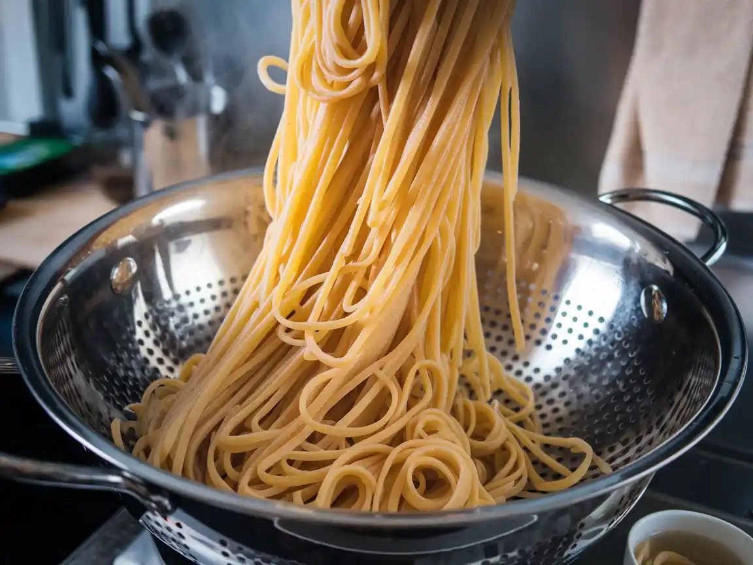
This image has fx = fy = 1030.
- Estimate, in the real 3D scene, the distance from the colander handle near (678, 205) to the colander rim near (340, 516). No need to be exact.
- 26 cm
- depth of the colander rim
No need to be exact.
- 34 cm
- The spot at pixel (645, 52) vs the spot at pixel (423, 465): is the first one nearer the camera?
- no
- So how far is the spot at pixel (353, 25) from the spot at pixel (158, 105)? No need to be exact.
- 33 cm
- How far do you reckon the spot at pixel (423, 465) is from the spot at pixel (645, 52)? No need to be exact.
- 28 cm
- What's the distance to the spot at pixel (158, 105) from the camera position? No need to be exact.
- 71 cm
